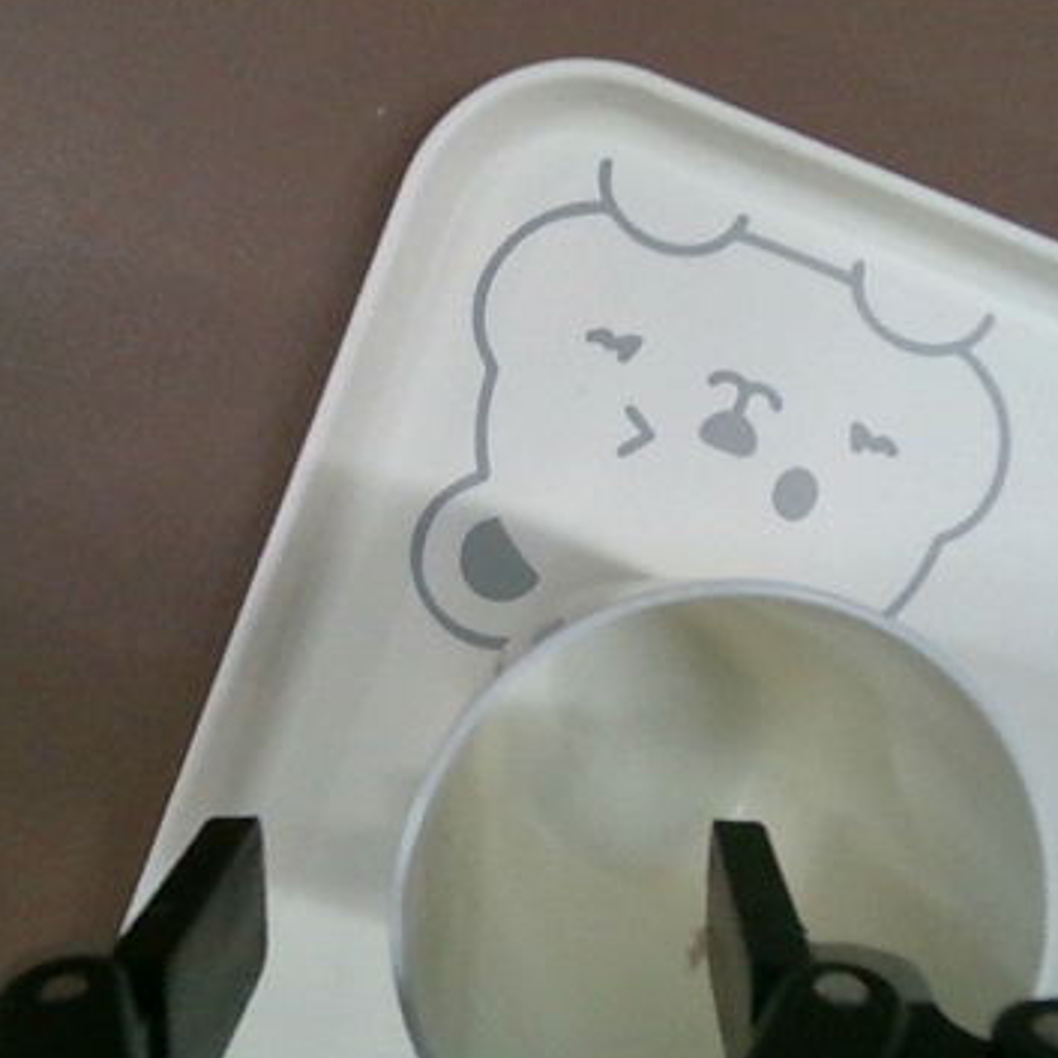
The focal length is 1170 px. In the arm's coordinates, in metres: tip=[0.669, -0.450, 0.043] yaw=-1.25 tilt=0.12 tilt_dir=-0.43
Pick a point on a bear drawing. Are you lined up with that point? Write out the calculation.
Bear drawing: at (726, 418)
Where the gripper would land: (480, 882)
Gap right in the picture ≈ 0.047 m
Gap up in the picture ≈ 0.072 m
Picture right, in the arm's axes = (cos(yaw), sin(yaw)) = (cos(-1.25), sin(-1.25)) = (0.315, -0.949)
Picture up, in the arm's axes = (-sin(yaw), cos(yaw)) = (0.949, 0.315)
Move = gap right × picture right + gap up × picture up = 0.047 × (0.315, -0.949) + 0.072 × (0.949, 0.315) = (0.083, -0.022) m
Target = tip + move = (0.669, -0.450) + (0.083, -0.022) = (0.752, -0.472) m
Length of the move = √(0.083² + (-0.022)²) = 0.086 m
Lined up (within 0.02 m)? 0.086 ≥ 0.02, so no
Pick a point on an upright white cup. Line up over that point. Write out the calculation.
Upright white cup: at (591, 942)
Where the gripper would land: (480, 882)
Gap right in the picture ≈ 0.018 m
Gap up in the picture ≈ -0.013 m
Picture right, in the arm's axes = (cos(yaw), sin(yaw)) = (cos(-1.25), sin(-1.25)) = (0.315, -0.949)
Picture up, in the arm's axes = (-sin(yaw), cos(yaw)) = (0.949, 0.315)
Move = gap right × picture right + gap up × picture up = 0.018 × (0.315, -0.949) + (-0.013) × (0.949, 0.315) = (-0.007, -0.021) m
Target = tip + move = (0.669, -0.450) + (-0.007, -0.021) = (0.662, -0.471) m
Length of the move = √((-0.007)² + (-0.021)²) = 0.022 m
Already lined up (within 0.02 m)? 0.022 ≥ 0.02, so no
